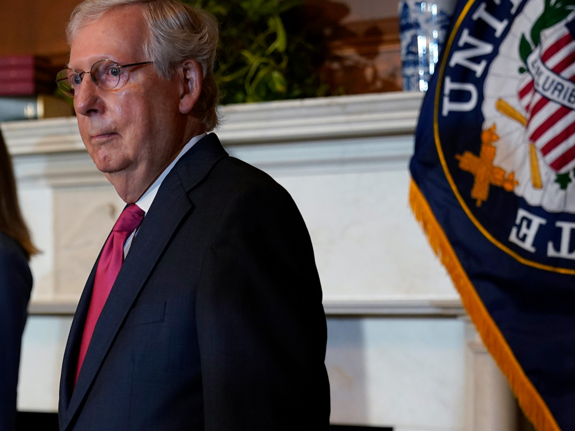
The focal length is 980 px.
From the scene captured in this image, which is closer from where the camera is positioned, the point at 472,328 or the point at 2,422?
the point at 2,422

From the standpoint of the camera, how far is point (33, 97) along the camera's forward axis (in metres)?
3.08

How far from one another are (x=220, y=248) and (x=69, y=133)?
75.7 inches

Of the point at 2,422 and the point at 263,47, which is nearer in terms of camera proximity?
the point at 2,422

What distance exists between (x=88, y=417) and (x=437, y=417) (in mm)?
1722

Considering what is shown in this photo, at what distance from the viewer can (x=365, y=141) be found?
2.78 metres

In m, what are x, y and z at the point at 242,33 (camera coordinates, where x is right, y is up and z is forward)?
(-0.13, 0.53, 2.89)

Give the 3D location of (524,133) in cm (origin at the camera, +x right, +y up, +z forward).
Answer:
(60, 21, 254)

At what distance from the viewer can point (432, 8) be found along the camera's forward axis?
8.81ft

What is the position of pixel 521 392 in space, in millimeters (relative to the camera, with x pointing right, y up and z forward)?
(592, -449, 2516)

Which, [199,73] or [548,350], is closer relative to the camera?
[199,73]

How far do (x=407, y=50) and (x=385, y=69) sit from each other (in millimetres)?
320

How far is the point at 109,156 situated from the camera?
1339 mm

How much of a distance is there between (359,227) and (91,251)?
0.87 meters

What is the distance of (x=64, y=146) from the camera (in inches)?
117

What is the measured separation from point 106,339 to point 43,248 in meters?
2.02

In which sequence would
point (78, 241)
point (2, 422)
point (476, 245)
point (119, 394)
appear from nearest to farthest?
1. point (119, 394)
2. point (2, 422)
3. point (476, 245)
4. point (78, 241)

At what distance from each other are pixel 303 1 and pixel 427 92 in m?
0.67

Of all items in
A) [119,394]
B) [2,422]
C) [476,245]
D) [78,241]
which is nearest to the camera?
[119,394]

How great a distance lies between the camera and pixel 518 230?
8.32 ft

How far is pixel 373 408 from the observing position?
2.86 m

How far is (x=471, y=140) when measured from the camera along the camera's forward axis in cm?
255

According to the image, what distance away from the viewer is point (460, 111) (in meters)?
2.55
